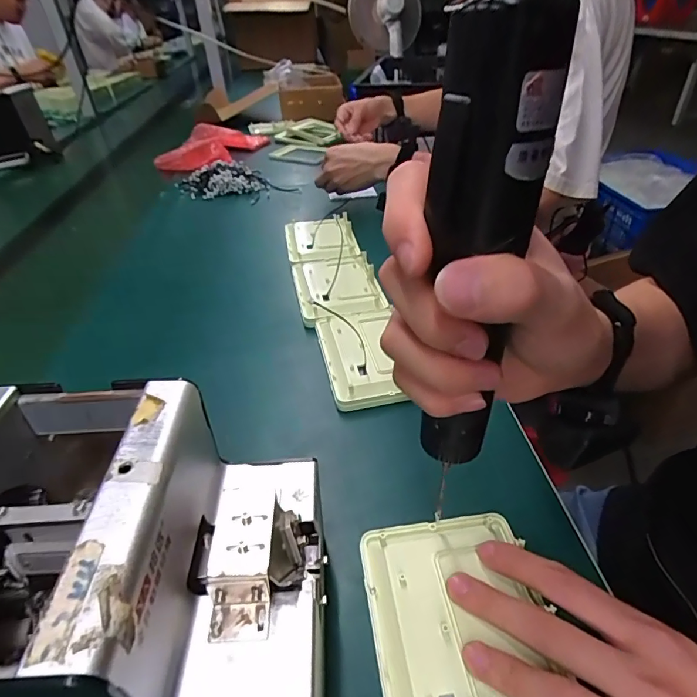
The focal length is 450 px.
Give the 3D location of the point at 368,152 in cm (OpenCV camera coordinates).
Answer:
(3.1, -29.6, 67.8)

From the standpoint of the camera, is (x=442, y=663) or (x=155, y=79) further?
(x=155, y=79)

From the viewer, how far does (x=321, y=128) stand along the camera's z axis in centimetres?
113.2

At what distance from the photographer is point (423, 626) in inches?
9.70

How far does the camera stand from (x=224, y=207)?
0.817m

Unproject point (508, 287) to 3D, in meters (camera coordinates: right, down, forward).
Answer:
(0.057, -0.022, 0.160)

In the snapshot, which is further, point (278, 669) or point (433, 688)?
point (433, 688)

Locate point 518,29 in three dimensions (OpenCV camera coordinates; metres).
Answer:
(0.050, -0.094, 0.132)

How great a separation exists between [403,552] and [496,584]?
0.056m

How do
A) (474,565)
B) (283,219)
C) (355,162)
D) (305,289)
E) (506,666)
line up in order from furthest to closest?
(283,219)
(355,162)
(305,289)
(474,565)
(506,666)

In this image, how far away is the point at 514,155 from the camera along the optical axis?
145 mm

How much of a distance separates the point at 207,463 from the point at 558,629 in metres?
0.203

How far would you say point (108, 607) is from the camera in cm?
13.9

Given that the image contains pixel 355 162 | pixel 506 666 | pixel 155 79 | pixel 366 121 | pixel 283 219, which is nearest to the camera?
pixel 506 666

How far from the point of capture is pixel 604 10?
58.0 centimetres

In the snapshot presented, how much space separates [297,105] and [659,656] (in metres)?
1.430

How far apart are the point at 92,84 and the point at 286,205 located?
4.707 ft

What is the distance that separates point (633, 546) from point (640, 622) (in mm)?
171

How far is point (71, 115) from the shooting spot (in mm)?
1481

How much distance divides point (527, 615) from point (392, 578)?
2.96 inches

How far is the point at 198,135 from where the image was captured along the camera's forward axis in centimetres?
102.3

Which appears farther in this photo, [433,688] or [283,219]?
[283,219]

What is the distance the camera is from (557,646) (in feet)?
0.724
